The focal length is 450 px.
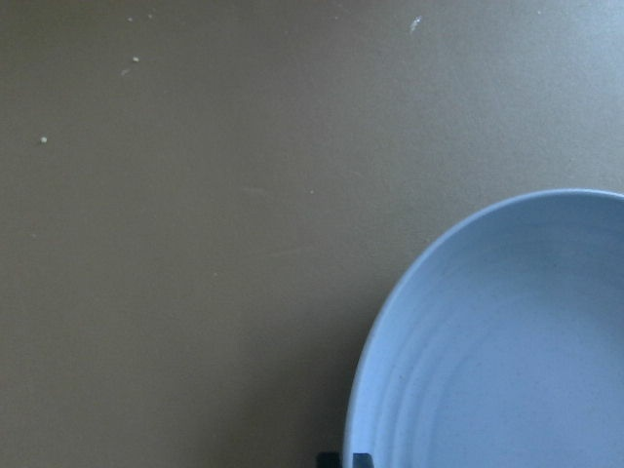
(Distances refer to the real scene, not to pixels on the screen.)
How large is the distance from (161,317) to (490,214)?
13.4cm

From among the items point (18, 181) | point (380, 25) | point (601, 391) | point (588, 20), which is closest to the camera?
point (18, 181)

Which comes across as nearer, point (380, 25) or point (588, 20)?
point (380, 25)

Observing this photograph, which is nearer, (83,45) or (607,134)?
(83,45)

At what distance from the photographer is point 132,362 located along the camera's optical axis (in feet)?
0.537

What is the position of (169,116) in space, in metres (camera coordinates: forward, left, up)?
(0.186, 0.059, 0.049)

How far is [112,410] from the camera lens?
15.9 centimetres

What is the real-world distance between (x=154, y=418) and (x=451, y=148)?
16.9 cm

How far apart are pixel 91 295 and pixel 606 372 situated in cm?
21.3

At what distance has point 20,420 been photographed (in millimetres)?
153

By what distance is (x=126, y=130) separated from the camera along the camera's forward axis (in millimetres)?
181

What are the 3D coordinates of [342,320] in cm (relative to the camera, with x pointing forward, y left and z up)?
(18.4, -1.2, -3.4)

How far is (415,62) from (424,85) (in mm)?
12

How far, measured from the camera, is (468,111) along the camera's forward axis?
0.716ft

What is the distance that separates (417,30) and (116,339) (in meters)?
0.194

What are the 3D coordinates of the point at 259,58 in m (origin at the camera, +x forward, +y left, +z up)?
(0.201, 0.023, 0.079)

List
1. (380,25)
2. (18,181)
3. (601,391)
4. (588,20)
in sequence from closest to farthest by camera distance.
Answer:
(18,181) → (601,391) → (380,25) → (588,20)

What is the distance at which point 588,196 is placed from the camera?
0.606ft

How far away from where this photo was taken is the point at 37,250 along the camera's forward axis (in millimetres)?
165

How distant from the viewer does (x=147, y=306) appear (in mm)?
169

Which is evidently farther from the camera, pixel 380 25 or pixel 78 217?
pixel 380 25

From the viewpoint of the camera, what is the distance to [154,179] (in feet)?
0.589

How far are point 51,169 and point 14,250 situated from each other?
1.29 inches
